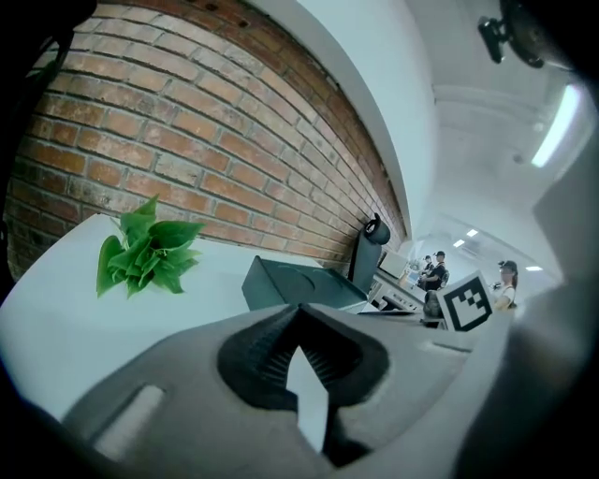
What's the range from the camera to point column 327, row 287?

27.9 cm

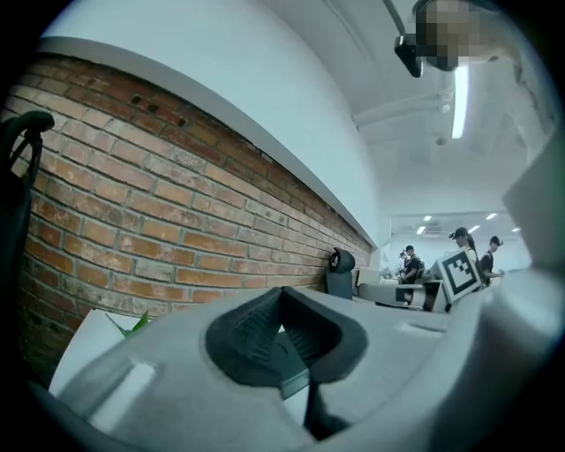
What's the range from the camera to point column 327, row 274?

75.6 cm

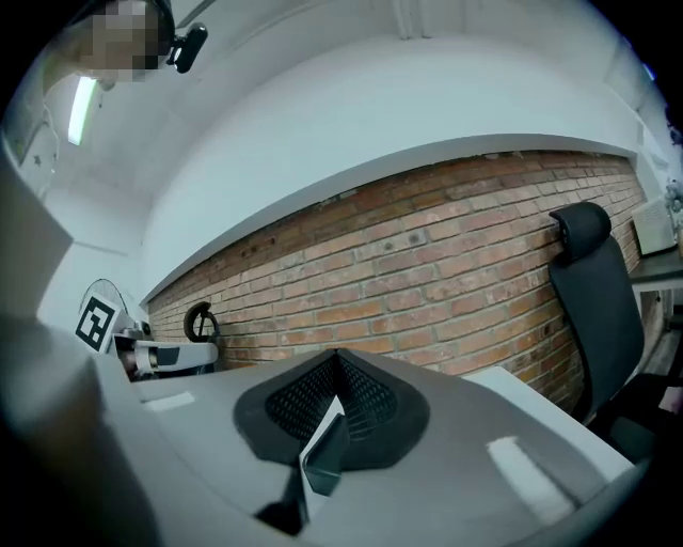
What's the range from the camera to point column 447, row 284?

42.1 cm

